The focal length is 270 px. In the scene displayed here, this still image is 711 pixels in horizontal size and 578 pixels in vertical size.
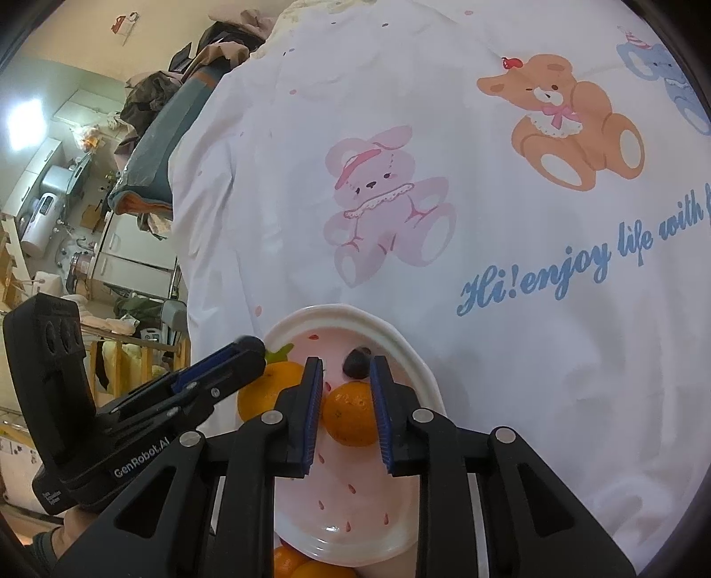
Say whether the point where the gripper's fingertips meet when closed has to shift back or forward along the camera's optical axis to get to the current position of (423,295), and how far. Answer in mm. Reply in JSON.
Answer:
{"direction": "forward", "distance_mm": 32}

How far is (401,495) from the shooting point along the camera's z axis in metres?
0.140

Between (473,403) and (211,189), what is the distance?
45.1cm

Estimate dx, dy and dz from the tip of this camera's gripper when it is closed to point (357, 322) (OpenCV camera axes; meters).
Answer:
(0.007, -0.019, 0.049)

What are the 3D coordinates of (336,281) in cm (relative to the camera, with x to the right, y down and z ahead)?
(-0.7, -1.1, 21.4)

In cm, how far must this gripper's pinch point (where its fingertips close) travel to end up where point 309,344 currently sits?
9.1

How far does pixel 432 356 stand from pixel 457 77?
0.750 ft

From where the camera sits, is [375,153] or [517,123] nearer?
[517,123]

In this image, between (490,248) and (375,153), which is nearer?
(490,248)

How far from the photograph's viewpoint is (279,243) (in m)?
0.264

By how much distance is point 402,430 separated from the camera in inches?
2.88

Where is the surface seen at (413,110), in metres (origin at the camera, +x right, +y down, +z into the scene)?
(0.060, -0.162, 0.194)

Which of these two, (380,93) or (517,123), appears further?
(380,93)

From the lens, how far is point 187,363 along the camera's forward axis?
1251 mm

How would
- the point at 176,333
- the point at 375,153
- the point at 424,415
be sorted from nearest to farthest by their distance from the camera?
the point at 424,415, the point at 375,153, the point at 176,333

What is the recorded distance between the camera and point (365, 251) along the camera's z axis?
0.201 meters

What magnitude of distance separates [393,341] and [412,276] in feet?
0.144

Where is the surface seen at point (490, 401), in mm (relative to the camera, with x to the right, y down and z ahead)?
(75, 55, 120)

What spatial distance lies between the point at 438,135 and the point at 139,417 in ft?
0.857

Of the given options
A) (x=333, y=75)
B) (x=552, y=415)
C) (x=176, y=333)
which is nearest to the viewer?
(x=552, y=415)

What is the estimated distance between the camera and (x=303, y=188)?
259 millimetres

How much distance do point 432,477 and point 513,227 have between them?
13.4cm

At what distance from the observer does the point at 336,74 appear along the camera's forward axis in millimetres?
277

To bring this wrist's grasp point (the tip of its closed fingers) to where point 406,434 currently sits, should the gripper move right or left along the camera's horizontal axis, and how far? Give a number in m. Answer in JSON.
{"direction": "right", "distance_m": 0.017}

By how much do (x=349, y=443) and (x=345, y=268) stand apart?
12.6 cm

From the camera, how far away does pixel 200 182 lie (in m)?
0.388

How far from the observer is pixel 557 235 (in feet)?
0.369
